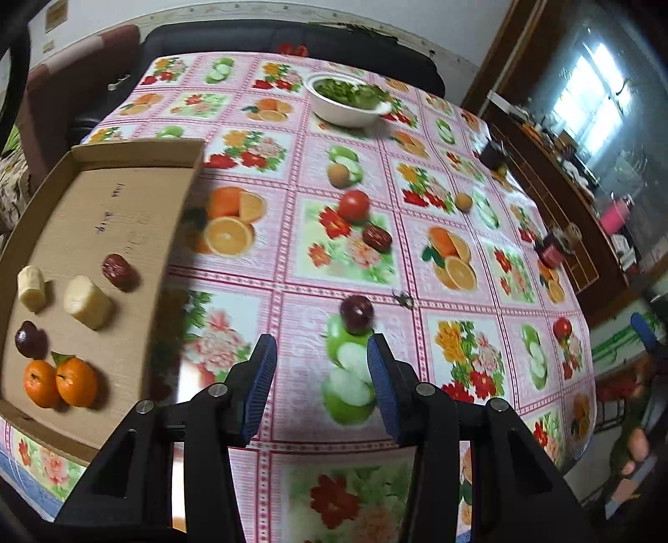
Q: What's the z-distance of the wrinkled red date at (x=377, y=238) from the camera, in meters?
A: 0.238 metres.
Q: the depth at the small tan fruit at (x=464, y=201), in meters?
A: 0.318 metres.
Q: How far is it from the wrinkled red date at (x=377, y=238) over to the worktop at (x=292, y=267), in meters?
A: 0.084 metres.
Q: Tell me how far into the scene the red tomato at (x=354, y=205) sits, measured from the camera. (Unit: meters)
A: 0.243 metres.
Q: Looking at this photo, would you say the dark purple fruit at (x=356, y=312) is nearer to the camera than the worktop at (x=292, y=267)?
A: Yes.
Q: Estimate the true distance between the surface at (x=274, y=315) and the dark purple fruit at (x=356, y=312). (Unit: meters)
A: 0.062 metres.
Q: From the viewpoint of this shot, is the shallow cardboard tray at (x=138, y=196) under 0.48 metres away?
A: Yes.
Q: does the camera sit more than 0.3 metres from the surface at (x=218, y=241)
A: No.
